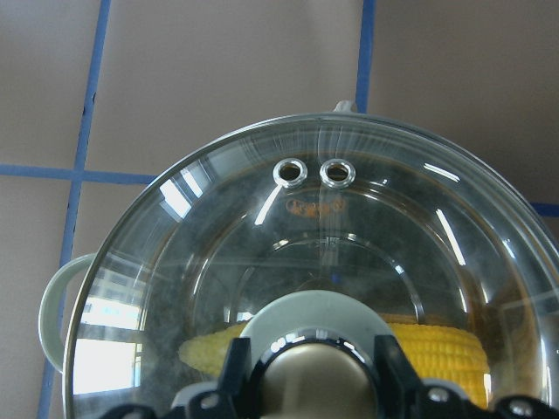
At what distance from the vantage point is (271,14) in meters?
0.357

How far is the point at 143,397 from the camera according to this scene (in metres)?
0.207

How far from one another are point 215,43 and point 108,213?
17.8cm

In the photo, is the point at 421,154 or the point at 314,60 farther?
the point at 314,60

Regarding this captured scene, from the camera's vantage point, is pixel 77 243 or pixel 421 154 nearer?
pixel 421 154

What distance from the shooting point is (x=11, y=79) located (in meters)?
0.381

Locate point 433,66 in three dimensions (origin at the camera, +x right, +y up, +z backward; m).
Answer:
(0.123, 0.116, -0.334)

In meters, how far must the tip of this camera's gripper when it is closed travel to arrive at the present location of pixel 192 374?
0.084

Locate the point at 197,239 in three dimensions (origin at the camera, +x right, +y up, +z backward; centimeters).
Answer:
(-4.8, -1.8, -22.2)

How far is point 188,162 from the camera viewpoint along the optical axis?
213mm

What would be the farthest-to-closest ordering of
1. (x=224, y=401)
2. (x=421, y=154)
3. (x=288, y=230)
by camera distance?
1. (x=288, y=230)
2. (x=421, y=154)
3. (x=224, y=401)

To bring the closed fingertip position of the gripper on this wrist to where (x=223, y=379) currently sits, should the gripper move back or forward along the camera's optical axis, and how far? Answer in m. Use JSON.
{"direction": "back", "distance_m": 0.034}

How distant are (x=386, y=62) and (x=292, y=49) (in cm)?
8.1

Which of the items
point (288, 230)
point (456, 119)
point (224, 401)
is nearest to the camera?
point (224, 401)

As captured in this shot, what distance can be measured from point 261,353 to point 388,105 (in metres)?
0.252

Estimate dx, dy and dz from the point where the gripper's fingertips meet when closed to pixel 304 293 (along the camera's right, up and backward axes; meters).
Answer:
(-0.003, 0.025, -0.005)

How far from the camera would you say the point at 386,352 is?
13.9 centimetres

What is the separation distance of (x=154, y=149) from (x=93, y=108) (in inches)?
2.82

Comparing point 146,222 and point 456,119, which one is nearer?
point 146,222

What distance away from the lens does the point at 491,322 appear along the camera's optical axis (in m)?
0.210

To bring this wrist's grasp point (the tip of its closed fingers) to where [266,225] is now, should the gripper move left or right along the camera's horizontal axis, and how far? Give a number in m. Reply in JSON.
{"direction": "left", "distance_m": 0.021}

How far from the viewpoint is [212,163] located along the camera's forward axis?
0.708 feet

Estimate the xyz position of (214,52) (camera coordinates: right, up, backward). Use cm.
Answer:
(-6.3, 13.7, -35.9)

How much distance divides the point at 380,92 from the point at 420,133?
0.492ft

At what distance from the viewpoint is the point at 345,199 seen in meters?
0.221

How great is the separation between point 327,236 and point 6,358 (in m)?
0.315

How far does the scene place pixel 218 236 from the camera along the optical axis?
0.223m
